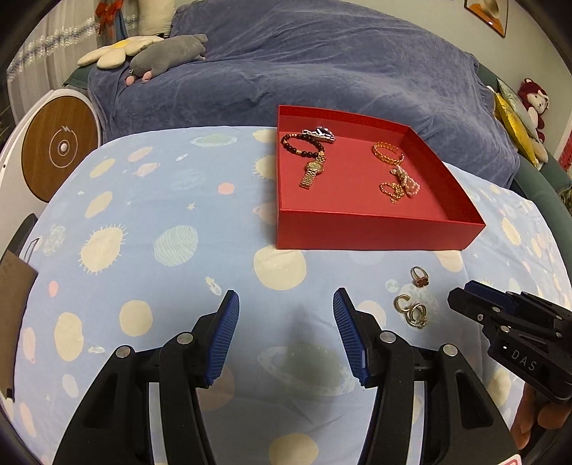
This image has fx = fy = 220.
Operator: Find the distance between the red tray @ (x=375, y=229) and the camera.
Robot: 18.0 centimeters
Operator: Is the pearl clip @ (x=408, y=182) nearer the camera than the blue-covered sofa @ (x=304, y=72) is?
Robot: yes
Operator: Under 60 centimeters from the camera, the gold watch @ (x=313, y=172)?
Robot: yes
